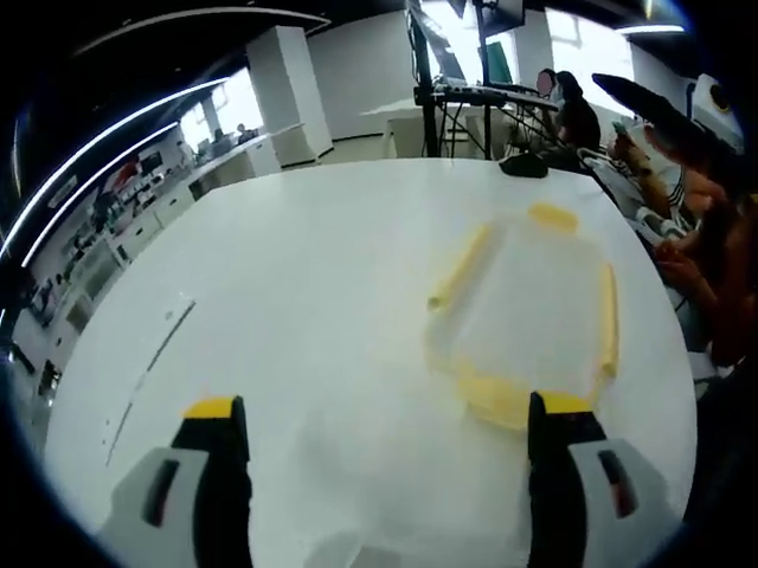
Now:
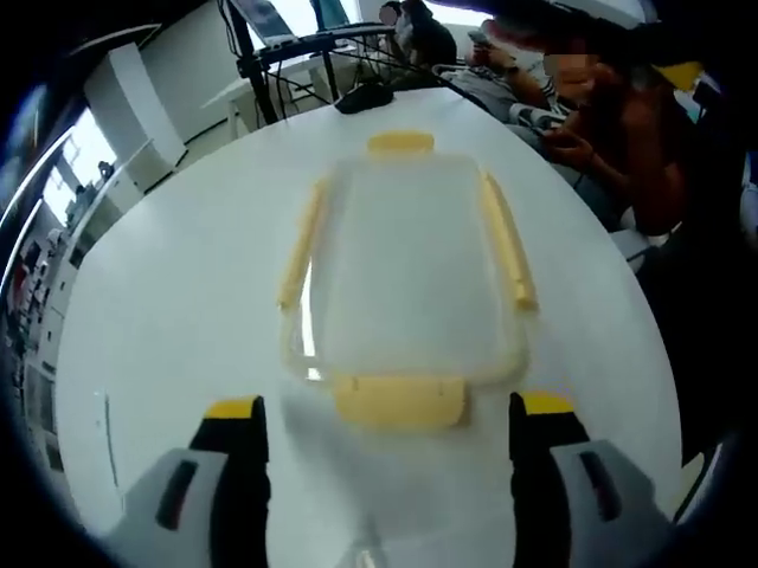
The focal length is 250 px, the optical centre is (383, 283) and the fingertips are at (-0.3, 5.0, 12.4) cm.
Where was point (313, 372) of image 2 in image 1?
[443, 364]
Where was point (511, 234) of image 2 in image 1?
[613, 315]
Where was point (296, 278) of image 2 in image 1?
[453, 286]
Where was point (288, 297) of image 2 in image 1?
[444, 296]
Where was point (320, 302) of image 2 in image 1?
[465, 314]
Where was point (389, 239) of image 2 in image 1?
[527, 289]
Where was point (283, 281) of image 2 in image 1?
[442, 283]
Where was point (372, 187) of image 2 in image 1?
[522, 245]
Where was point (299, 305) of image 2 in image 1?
[446, 310]
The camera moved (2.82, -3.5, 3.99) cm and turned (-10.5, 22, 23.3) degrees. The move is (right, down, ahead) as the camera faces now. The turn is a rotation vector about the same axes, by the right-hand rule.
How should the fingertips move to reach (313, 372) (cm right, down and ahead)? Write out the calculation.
In image 1: (443, 364)
Lens distortion: small
With the camera's turn undone = (443, 364) rotated by (10.5, -22, -23.3) degrees = (364, 305)
Shift in y = 305 - 372 = -67 px
Pixels from centre = 305 - 283 = 22 px
Depth = (focal length · move down - pixels from centre · move ahead) / shift = (250 · (-3.5) - 22 · 3.99) / (-67) = (-875 - 87.78) / (-67) = -962.78 / (-67) = 14.4 cm
Right of the camera ≈ -4.4 cm
Down from the camera ≈ 5.5 cm
Offset = (right, down, depth) - fingertips = (-4.4, 5.5, 14.4) - (-0.3, 5.0, 12.4) = (-4.1, 0.5, 2.0) cm
If I closed now, would that point be between the fingertips? no
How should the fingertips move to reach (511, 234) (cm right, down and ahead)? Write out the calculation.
In image 1: (613, 315)
Lens distortion: too large to triangulate
Depth by eye ≈ 15.7 cm
Right of the camera ≈ 8.9 cm
Down from the camera ≈ -3.4 cm
Offset = (right, down, depth) - fingertips = (8.9, -3.4, 15.7) - (-0.3, 5.0, 12.4) = (9.2, -8.4, 3.3) cm
If I closed now, would that point be between the fingertips? no
